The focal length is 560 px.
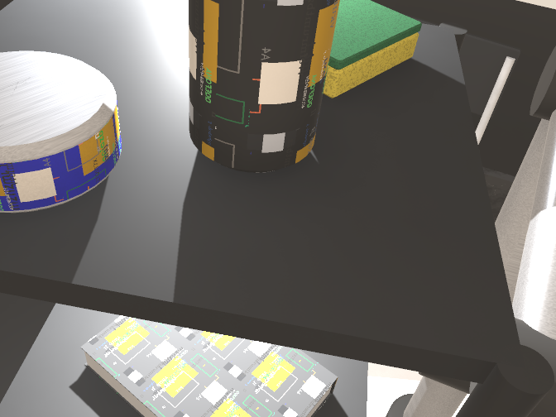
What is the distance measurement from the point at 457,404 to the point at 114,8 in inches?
23.56

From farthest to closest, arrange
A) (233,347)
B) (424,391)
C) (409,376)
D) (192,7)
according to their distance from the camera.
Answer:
1. (409,376)
2. (424,391)
3. (233,347)
4. (192,7)

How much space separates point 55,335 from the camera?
0.518m

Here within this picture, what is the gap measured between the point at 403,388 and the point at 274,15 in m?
0.761

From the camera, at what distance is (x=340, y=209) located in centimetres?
25.7

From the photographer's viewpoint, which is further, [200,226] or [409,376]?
[409,376]

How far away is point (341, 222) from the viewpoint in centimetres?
25.1

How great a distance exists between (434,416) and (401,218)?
547 mm

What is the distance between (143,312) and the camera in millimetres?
216

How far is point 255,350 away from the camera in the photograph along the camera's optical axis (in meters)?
0.497

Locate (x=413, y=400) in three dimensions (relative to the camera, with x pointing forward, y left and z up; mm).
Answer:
(745, -180, -256)

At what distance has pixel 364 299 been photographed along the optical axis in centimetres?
22.0

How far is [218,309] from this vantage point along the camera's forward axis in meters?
0.209

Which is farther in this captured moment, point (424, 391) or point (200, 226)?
point (424, 391)

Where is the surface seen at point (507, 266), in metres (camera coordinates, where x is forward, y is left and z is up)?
(0.575, -0.236, -0.059)

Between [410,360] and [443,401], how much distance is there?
0.534 m

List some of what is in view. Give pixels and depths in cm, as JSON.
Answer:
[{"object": "book", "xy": [204, 372], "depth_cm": 47.5}, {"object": "can", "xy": [16, 131], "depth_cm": 21.9}]

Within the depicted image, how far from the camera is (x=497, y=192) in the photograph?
103.7 cm
